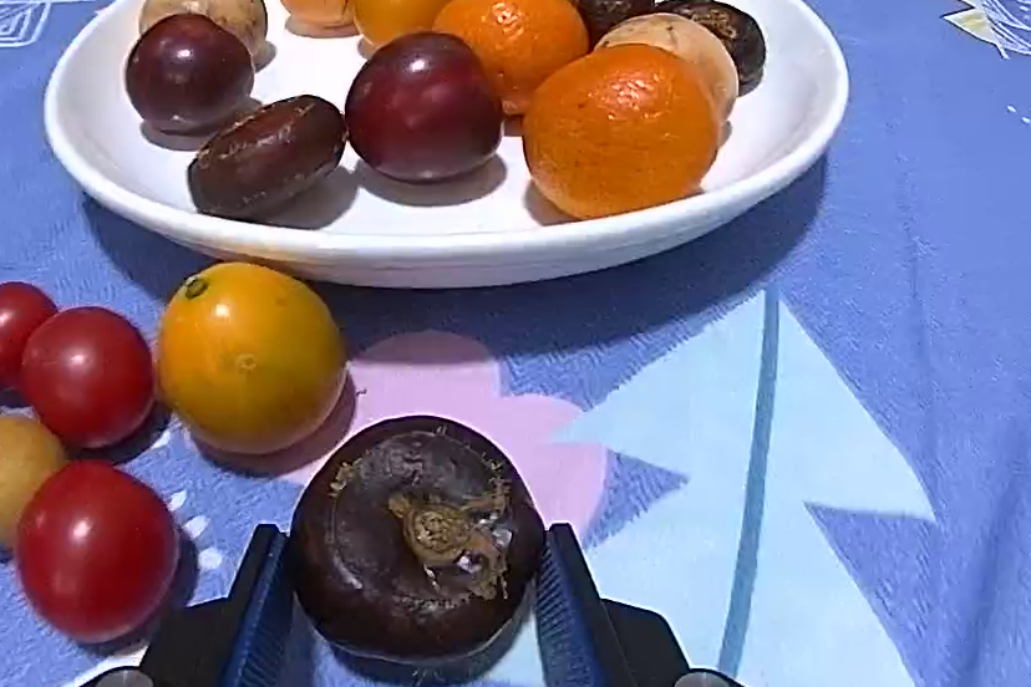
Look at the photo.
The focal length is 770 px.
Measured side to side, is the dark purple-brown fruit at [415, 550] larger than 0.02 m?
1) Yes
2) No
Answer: 1
